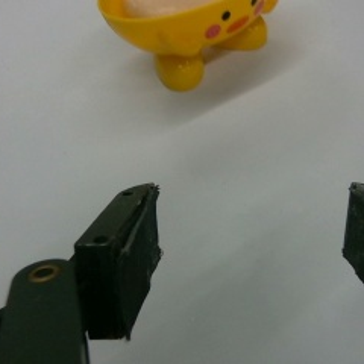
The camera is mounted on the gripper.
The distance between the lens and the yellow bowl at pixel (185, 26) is 17.3 cm.
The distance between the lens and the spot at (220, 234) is 16.6 cm.
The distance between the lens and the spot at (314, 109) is 19.8 cm.
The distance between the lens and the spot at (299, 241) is 15.6 cm.
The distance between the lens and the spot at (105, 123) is 22.2 cm.
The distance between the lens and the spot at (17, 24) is 30.6 cm.
